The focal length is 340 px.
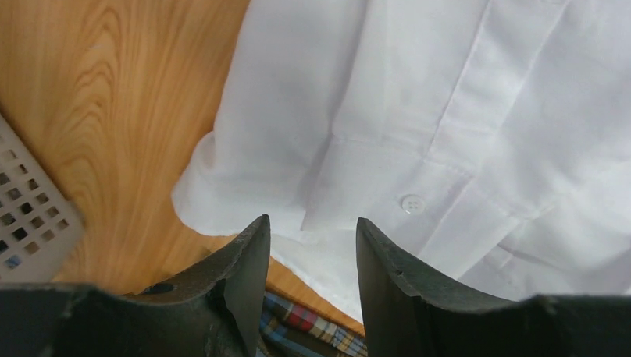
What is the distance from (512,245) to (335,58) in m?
0.130

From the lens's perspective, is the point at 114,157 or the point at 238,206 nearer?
the point at 238,206

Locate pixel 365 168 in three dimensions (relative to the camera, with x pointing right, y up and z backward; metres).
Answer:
(0.025, 0.005, -0.167)

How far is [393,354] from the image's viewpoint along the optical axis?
0.077 m

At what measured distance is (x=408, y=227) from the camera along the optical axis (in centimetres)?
17.9

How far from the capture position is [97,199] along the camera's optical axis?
0.238 metres

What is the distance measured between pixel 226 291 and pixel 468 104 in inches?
5.02

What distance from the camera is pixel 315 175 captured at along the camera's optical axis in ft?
0.564

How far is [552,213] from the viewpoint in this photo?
0.526ft

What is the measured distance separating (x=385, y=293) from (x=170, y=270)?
0.215 metres

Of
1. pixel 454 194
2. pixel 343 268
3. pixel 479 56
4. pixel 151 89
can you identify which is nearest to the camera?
pixel 479 56

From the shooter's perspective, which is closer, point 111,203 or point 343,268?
point 343,268

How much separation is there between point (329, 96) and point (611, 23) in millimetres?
110

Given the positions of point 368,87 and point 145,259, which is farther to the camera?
point 145,259

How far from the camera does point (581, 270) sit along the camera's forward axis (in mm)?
167

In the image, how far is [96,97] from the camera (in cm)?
20.0

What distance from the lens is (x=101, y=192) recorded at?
23.4 centimetres

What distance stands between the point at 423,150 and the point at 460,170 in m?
0.020

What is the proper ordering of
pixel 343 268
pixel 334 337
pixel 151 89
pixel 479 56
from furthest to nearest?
pixel 334 337 → pixel 343 268 → pixel 151 89 → pixel 479 56

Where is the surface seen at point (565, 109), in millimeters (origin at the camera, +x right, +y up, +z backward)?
(106, 29, -142)

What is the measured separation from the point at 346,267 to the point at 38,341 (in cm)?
19.4

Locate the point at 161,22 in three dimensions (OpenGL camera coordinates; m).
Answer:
(-0.078, 0.079, -0.171)

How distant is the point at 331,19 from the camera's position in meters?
0.136
